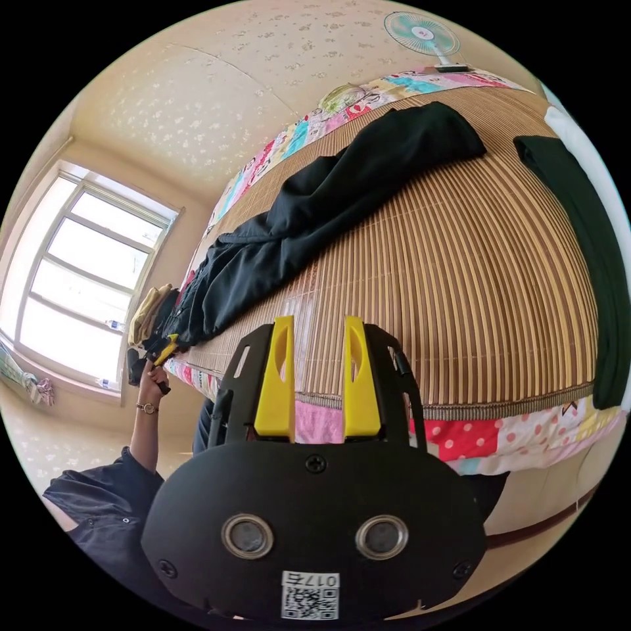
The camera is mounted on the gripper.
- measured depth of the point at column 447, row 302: 15.1cm
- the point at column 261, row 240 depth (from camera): 33.5cm
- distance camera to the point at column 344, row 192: 22.8cm
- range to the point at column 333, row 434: 18.4cm
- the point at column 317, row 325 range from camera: 24.6cm
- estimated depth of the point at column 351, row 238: 25.3cm
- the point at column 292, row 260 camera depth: 28.6cm
